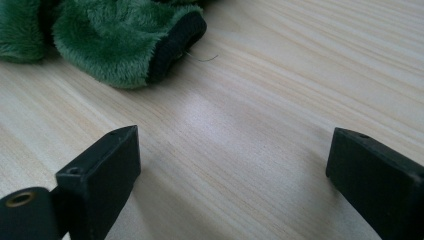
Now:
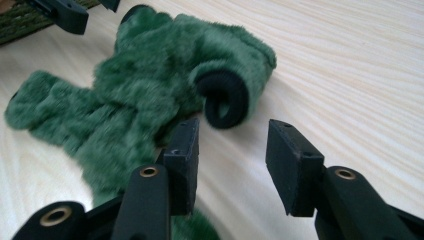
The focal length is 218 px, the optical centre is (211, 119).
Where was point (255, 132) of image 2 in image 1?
[210, 38]
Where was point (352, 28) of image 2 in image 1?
out of view
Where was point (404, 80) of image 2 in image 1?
out of view
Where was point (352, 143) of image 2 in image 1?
[326, 41]
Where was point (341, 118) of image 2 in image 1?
[312, 18]
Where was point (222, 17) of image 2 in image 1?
out of view
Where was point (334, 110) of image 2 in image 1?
[303, 10]
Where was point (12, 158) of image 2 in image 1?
out of view
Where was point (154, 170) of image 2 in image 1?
on the gripper
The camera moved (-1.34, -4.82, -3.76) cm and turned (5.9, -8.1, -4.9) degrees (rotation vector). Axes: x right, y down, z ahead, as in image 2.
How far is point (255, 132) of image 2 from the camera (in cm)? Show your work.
Same point in image 1: (210, 38)
Lens distortion: small
Corrected for the turn = (210, 38) rotated by (-5.9, 8.1, 4.9) degrees = (246, 63)
Parallax in y = 63 − 132 = -69 px
Pixels from centre = 63 − 119 = -56 px
Depth = (focal length × move down − pixels from centre × move ahead) / parallax = (218 × (-4.82) − (-56) × (-3.76)) / (-69) = (-1050.76 − 210.56) / (-69) = -1261.32 / (-69) = 18.3 cm
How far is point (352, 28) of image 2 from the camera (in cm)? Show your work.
Same point in image 1: out of view, so can't triangulate
Estimated depth ≈ 25.3 cm
